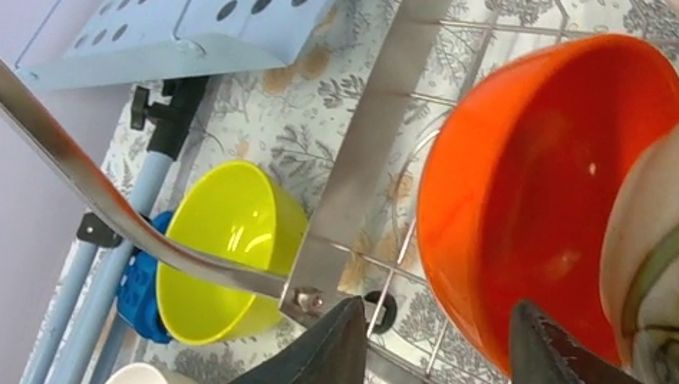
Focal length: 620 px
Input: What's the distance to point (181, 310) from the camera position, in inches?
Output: Point (181, 310) sits about 16.1 inches away.
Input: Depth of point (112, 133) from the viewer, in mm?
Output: It's roughly 711 millimeters from the lens.
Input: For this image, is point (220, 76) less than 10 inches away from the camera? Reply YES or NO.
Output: NO
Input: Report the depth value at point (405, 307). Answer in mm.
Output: The depth is 335 millimeters.
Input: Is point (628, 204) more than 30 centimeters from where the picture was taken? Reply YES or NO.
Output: NO
